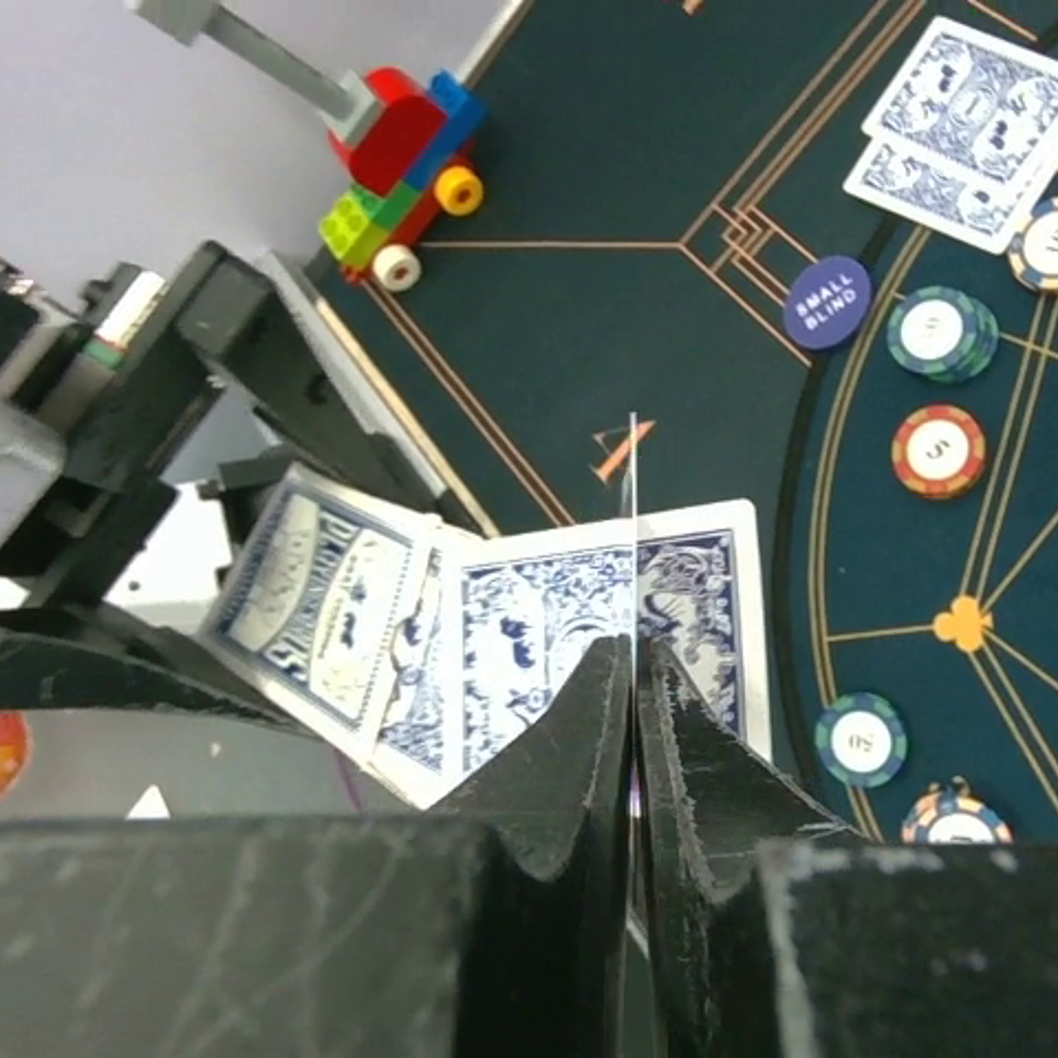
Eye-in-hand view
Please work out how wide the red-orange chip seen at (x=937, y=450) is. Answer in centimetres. 4.0 cm.
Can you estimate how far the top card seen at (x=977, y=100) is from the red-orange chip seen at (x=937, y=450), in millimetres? 171 mm.
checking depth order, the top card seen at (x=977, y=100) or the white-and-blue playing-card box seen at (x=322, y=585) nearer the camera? The white-and-blue playing-card box.
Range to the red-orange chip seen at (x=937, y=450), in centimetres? 42.4 cm.
